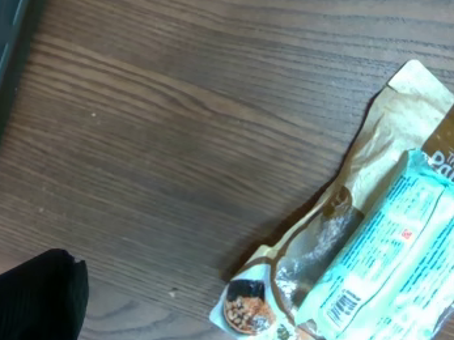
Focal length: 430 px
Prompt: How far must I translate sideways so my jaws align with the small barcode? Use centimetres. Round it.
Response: 4 right

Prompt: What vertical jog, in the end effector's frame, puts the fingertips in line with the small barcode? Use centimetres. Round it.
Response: 14 down

